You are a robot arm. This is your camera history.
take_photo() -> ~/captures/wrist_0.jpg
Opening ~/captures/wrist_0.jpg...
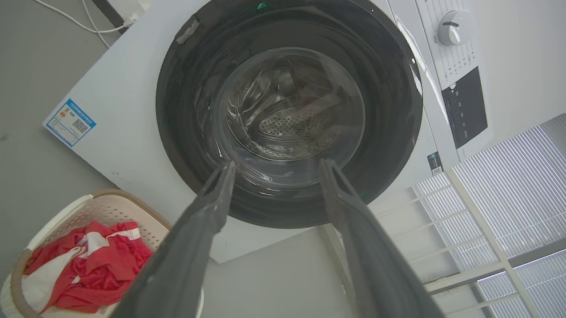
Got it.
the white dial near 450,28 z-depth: 34.6 cm
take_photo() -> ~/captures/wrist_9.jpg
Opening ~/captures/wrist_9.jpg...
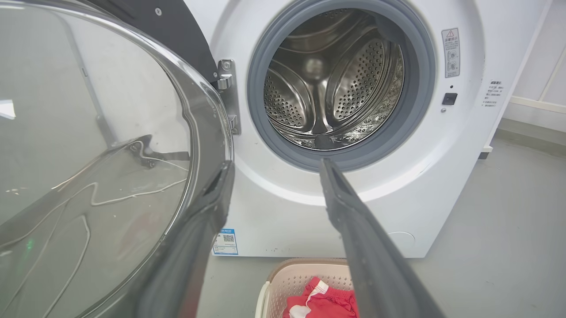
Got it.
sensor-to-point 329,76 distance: 73.8 cm
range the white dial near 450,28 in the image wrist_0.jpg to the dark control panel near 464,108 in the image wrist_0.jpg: 18.0 cm
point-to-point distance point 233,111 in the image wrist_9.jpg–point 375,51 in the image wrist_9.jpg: 50.3 cm
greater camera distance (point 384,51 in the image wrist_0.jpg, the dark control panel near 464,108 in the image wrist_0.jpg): The dark control panel near 464,108 in the image wrist_0.jpg
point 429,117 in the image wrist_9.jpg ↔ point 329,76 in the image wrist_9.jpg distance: 39.5 cm
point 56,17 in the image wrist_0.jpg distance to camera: 64.6 cm
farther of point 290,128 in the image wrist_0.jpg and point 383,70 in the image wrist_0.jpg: Point 290,128 in the image wrist_0.jpg
